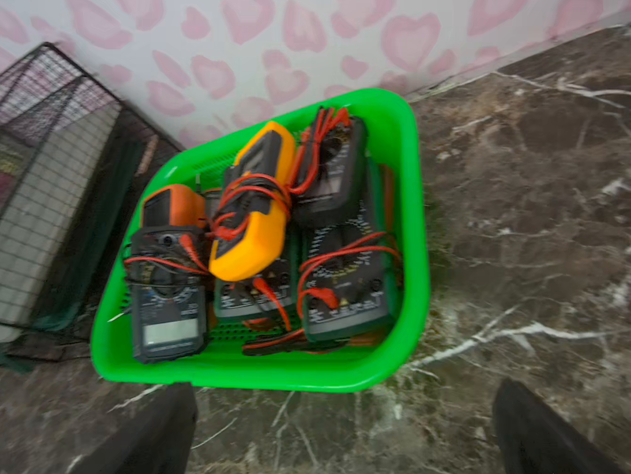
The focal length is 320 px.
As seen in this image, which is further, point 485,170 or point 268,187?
point 485,170

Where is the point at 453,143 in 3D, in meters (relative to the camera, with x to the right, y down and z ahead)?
(0.164, -0.103, 0.354)

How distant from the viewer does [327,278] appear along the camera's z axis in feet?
0.89

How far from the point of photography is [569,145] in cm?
29.1

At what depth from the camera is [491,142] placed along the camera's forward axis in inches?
13.07

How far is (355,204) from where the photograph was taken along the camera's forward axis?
28.6 centimetres

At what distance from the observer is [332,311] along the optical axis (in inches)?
10.02

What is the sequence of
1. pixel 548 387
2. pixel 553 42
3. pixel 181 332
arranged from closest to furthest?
pixel 548 387, pixel 181 332, pixel 553 42

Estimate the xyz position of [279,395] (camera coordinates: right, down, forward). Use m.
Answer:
(-0.036, 0.156, 0.349)

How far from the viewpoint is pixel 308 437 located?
0.32 metres

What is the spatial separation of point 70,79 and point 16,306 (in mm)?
287

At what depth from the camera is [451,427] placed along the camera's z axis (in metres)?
0.26

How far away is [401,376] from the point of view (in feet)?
0.97

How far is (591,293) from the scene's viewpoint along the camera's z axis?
24.3cm

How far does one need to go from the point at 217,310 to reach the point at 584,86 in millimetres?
428

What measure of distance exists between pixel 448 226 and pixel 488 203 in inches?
1.80

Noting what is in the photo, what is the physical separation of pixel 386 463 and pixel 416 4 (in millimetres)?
440

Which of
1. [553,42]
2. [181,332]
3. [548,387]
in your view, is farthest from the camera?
[553,42]

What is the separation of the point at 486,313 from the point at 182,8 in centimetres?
44.9

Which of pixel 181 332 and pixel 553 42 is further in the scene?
pixel 553 42

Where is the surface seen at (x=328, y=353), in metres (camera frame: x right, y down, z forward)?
(0.013, 0.090, 0.273)

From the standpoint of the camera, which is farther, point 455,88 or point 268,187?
point 455,88

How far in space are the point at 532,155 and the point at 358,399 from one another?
0.943 ft
